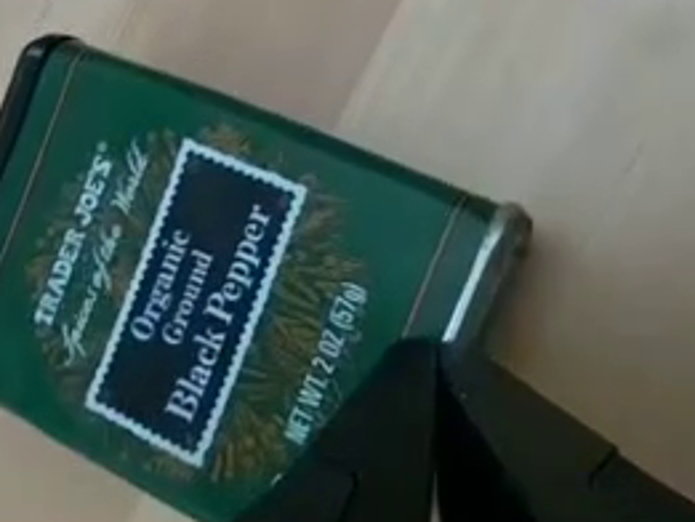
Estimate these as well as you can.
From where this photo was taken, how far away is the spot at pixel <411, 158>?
5.8 inches
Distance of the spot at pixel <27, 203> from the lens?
5.1 inches
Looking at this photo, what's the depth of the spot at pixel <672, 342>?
5.3 inches
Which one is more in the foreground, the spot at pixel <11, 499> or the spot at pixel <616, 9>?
the spot at pixel <616, 9>
